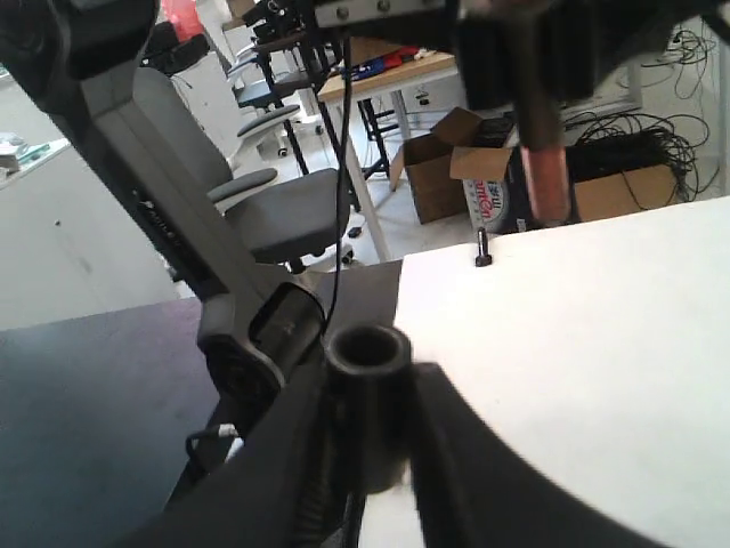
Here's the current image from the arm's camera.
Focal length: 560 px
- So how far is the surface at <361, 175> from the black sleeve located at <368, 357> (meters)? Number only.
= 1.94
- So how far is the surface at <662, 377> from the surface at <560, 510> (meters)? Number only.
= 0.48
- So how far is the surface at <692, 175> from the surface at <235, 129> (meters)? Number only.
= 2.53
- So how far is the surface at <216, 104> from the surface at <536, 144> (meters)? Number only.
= 3.43
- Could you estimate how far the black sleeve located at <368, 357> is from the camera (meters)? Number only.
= 0.11
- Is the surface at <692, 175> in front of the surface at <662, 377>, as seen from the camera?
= no
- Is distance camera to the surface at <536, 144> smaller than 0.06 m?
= no
